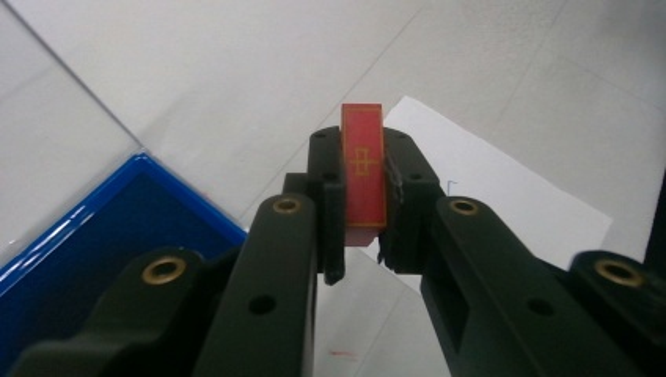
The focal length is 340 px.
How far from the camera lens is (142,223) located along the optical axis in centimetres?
16.2

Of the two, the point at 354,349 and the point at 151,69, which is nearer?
the point at 354,349

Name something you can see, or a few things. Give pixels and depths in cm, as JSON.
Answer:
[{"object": "red block", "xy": [363, 168], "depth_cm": 10.1}, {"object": "blue tray", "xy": [95, 228], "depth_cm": 15.9}]

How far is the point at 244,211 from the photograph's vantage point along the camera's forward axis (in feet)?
0.60

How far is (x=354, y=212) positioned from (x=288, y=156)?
0.361 feet

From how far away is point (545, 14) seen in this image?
0.28m

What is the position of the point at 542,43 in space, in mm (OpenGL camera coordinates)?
(162, 112, -261)

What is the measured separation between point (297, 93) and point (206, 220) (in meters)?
0.10

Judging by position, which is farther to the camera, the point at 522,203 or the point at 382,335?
the point at 522,203

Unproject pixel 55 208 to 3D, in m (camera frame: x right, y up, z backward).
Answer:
(-0.144, -0.010, -0.175)

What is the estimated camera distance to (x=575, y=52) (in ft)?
0.85

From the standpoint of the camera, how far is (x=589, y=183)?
213mm

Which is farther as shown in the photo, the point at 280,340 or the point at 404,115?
the point at 404,115

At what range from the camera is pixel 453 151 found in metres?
0.21

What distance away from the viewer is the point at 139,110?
0.668 ft

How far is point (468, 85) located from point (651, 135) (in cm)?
13.1

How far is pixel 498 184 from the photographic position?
20.6 centimetres

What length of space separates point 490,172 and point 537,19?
0.16m
